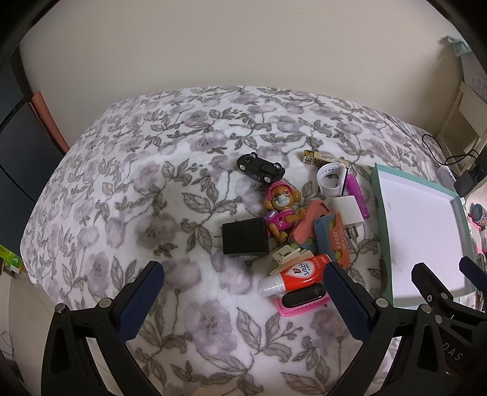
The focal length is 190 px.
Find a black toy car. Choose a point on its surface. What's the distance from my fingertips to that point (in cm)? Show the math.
Where the fingertips would meet: at (242, 258), depth ≈ 13.1 cm
Black toy car: at (260, 167), depth ≈ 26.9 cm
Forward = object depth - fingertip depth = 26.9 - 13.1 = 13.8 cm
Right of the fingertips ≈ 2.7 cm
Down from the fingertips ≈ -9.6 cm
Distance = sqrt(forward^2 + right^2 + down^2) = sqrt(13.8^2 + 2.7^2 + (-9.6)^2) = 17.0 cm
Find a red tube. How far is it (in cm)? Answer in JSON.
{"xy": [293, 274], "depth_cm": 16.8}
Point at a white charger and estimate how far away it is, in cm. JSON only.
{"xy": [348, 213], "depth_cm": 22.2}
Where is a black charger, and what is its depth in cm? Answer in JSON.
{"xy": [245, 237], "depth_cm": 21.2}
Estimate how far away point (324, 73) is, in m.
0.40
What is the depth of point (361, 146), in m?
0.32
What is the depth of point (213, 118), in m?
0.39
